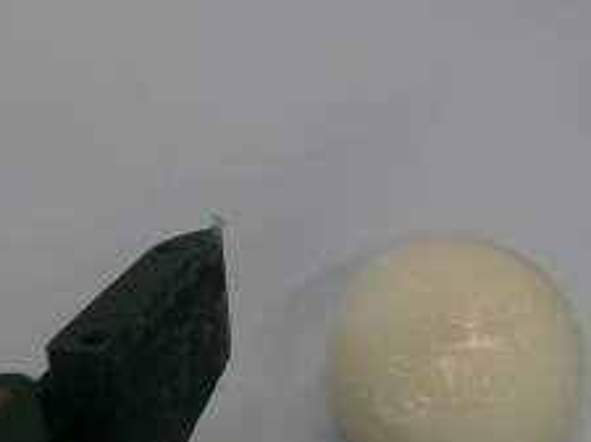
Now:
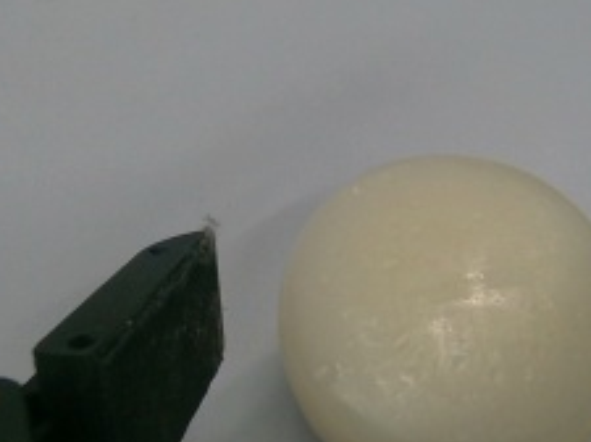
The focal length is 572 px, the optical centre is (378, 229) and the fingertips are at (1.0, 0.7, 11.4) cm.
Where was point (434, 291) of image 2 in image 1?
[442, 336]
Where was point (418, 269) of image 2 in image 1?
[431, 320]
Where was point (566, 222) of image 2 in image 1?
[540, 285]
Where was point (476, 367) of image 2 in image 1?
[474, 390]
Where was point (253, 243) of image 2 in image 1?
[295, 303]
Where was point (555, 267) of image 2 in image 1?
[531, 318]
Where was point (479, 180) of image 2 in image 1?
[475, 254]
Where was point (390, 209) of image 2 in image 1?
[409, 276]
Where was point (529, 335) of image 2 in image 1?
[511, 368]
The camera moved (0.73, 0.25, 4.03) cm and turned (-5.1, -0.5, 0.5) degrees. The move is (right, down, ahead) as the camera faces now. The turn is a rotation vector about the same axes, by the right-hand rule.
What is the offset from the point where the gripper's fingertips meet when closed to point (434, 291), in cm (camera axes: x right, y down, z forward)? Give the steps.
In image 1: (442, 336)
Lens distortion: small
Corrected for the turn = (442, 336) rotated by (5.1, 0.5, -0.5) degrees = (447, 284)
Parallax in x = 447 - 434 = 13 px
Pixels from centre = 447 - 378 = 69 px
Depth = (focal length · move right - pixels from centre · move ahead) / parallax = (572 · 0.73 - 69 · 4.03) / 13 = (417.56 - 278.07) / 13 = 139.49 / 13 = 10.7 cm
Right of the camera = (x - centre x) · depth / focal length = (434 - 378) · 10.7 / 572 = 1.0 cm
Down from the camera = (y - centre y) · depth / focal length = (291 - 229) · 10.7 / 572 = 1.2 cm
From the fingertips = (right, down, depth) - fingertips = (1.0, 1.2, 10.7) - (1.0, 0.7, 11.4) = (0.0, 0.5, -0.7) cm
Between the fingers? yes
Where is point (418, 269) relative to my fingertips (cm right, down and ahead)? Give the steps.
In image 1: (431, 320)
Lens distortion: small
Corrected for the turn = (431, 320) rotated by (5.1, 0.5, -0.5) degrees = (436, 268)
Parallax in x = 436 - 418 = 18 px
Pixels from centre = 436 - 378 = 58 px
Depth = (focal length · move right - pixels from centre · move ahead) / parallax = (572 · 0.73 - 58 · 4.03) / 18 = (417.56 - 233.74) / 18 = 183.82 / 18 = 10.2 cm
Right of the camera = (x - centre x) · depth / focal length = (418 - 378) · 10.2 / 572 = 0.7 cm
Down from the camera = (y - centre y) · depth / focal length = (269 - 229) · 10.2 / 572 = 0.7 cm
From the fingertips = (right, down, depth) - fingertips = (0.7, 0.7, 10.2) - (1.0, 0.7, 11.4) = (-0.3, 0.0, -1.2) cm
Between the fingers? yes
